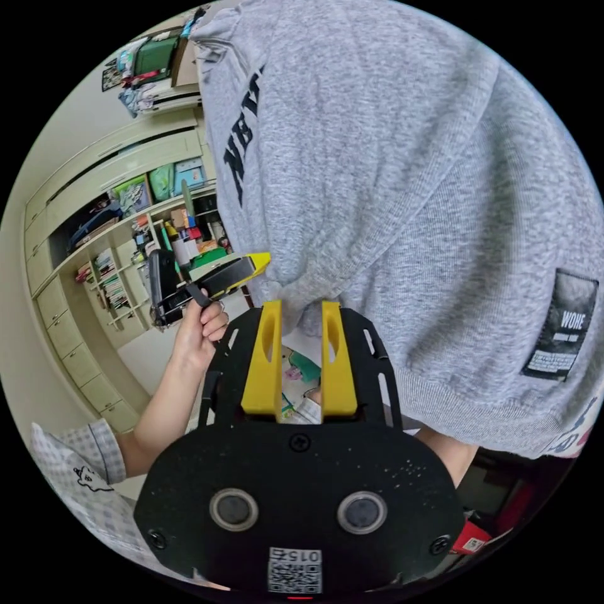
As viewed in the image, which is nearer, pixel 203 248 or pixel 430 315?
pixel 430 315

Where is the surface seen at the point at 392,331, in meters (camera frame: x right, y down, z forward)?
(0.091, 0.025, 0.171)

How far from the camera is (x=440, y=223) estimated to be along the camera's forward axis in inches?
3.82

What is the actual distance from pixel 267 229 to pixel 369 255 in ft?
0.701

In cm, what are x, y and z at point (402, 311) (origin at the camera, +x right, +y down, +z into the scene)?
(9.3, 0.4, 15.4)

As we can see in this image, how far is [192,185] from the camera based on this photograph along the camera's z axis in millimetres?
1816

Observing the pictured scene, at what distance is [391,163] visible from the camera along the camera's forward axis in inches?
3.83

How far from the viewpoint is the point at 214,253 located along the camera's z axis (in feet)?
7.586

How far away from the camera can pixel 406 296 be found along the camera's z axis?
0.145 m

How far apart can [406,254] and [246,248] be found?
0.400 m

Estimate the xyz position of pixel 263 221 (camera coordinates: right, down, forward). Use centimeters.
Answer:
(-7.5, -15.7, 29.8)

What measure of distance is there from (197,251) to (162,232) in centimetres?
59.6

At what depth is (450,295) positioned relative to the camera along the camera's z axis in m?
0.112

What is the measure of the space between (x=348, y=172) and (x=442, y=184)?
0.082 meters

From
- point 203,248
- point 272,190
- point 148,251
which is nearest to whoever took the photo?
point 272,190

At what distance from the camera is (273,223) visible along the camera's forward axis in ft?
0.822

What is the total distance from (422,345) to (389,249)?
9.7 cm

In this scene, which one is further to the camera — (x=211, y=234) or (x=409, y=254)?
(x=211, y=234)

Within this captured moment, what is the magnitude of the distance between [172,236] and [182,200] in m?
0.610

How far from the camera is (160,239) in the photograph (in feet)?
5.849

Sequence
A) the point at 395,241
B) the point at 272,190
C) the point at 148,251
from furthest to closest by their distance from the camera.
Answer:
the point at 148,251, the point at 272,190, the point at 395,241

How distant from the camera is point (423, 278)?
0.418ft

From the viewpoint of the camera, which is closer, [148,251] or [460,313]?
[460,313]
